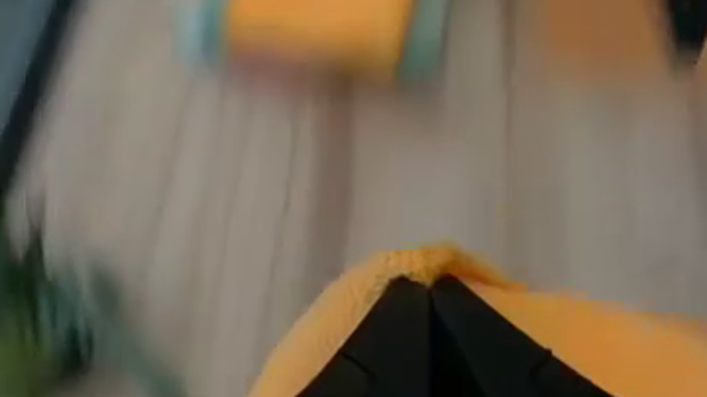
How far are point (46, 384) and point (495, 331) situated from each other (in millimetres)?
388

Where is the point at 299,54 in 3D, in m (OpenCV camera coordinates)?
(-0.042, -0.114, 0.504)

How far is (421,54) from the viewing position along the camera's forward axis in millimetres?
502

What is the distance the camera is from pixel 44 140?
1.689ft

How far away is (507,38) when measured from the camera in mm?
502

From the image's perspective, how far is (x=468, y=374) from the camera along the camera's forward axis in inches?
2.87

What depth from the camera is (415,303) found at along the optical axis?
9.1 centimetres

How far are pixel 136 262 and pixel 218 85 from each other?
15.5 centimetres

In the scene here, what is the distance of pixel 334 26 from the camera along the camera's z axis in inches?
18.74

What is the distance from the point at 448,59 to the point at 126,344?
1.037 ft

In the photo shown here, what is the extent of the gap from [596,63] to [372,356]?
46.5 cm

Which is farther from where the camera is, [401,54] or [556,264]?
[401,54]

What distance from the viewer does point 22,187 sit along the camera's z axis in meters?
0.499

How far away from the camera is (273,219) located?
46.1 cm

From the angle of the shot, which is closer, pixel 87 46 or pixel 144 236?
pixel 144 236

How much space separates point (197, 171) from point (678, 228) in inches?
13.61

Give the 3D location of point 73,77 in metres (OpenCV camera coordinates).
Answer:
(-0.234, -0.101, 0.539)

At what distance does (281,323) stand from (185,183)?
0.134m

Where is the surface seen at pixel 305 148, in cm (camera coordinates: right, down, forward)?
(-3.6, -3.8, 48.2)

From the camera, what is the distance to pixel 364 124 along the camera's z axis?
0.485 metres

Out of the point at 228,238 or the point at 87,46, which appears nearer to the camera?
the point at 228,238

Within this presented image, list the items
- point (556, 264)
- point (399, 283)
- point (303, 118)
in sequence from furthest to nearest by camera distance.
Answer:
point (303, 118) > point (556, 264) > point (399, 283)

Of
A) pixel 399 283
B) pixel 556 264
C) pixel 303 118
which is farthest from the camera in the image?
pixel 303 118
